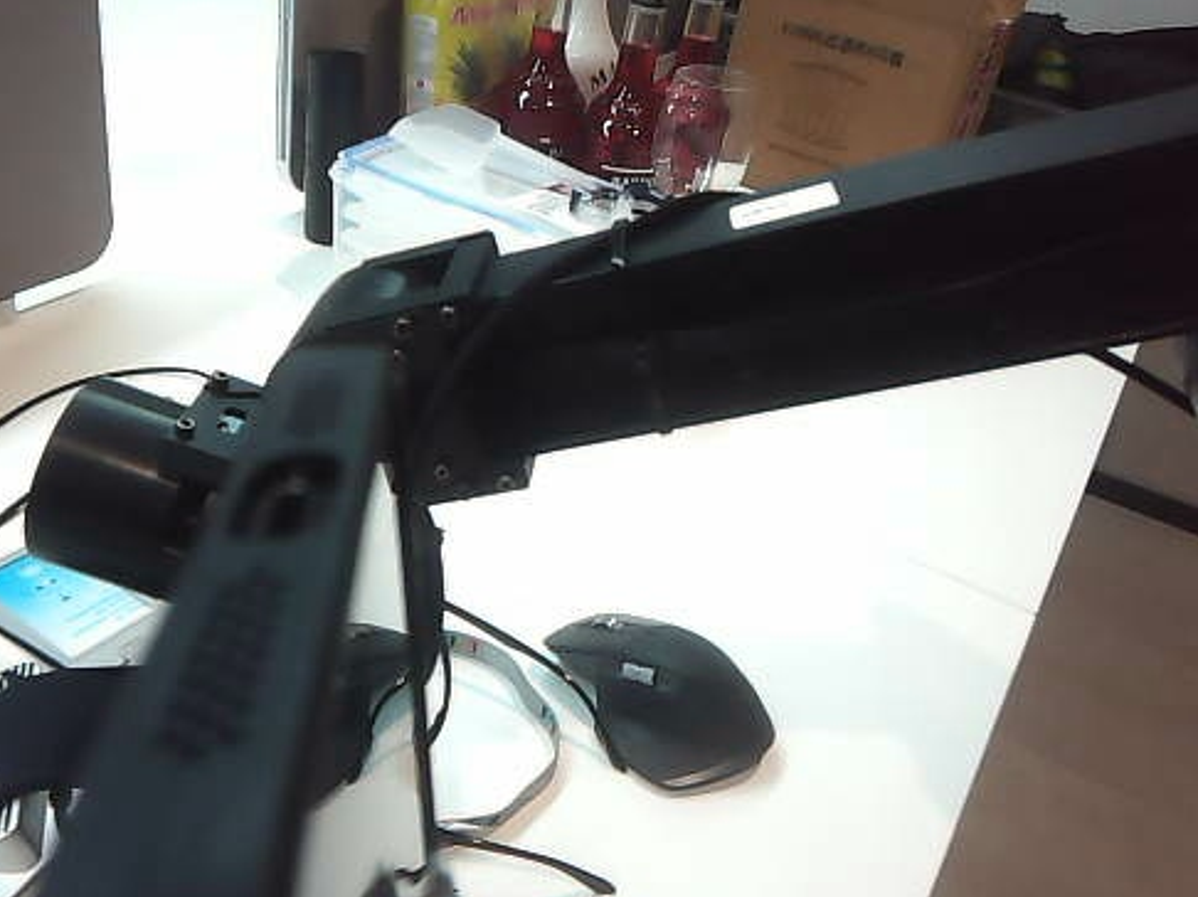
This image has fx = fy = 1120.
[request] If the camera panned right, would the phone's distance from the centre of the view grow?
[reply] Yes.
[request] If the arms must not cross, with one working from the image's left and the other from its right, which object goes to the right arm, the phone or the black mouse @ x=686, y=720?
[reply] The black mouse.
